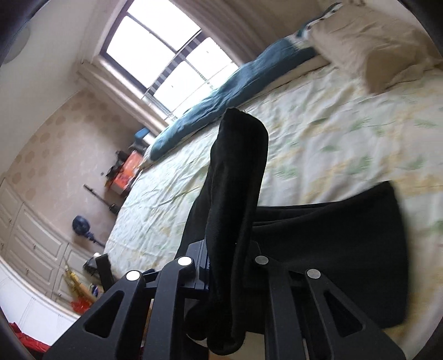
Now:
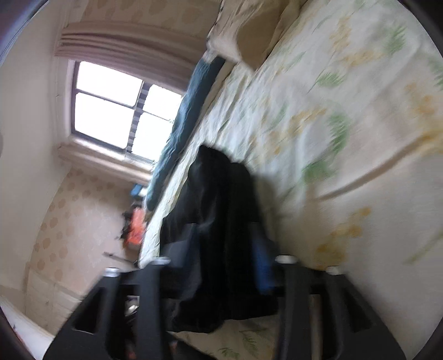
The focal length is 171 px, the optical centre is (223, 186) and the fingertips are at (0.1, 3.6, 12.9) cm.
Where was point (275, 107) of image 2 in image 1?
[412, 152]
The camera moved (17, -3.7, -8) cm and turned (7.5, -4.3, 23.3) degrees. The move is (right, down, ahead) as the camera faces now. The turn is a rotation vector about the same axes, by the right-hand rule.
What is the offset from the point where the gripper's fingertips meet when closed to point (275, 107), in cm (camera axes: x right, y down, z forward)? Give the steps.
Same point in image 1: (412, 152)
Lens distortion: too large to triangulate
Depth by eye ~ 19.3 cm
Right of the camera ~ 6.6 cm
Down from the camera ~ -10.0 cm
Offset = (right, down, depth) - fingertips = (6.6, -10.0, 19.3) - (0.1, 3.6, 12.9) = (6.5, -13.6, 6.4) cm
Between the fingers? no
